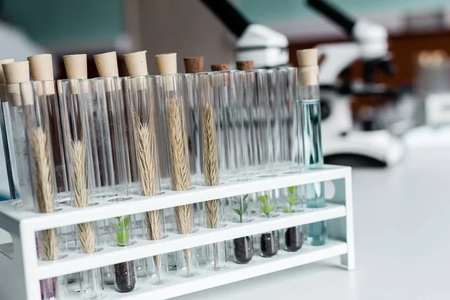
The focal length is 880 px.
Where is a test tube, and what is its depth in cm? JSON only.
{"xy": [178, 149], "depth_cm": 74.4}
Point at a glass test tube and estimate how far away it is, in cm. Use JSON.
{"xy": [81, 176], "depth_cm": 70.7}
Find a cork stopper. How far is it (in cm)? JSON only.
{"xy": [43, 73], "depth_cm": 71.1}
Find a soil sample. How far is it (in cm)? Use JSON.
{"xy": [124, 277], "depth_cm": 72.3}
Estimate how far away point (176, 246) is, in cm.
72.7
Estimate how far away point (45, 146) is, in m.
0.69
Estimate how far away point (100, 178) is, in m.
0.73
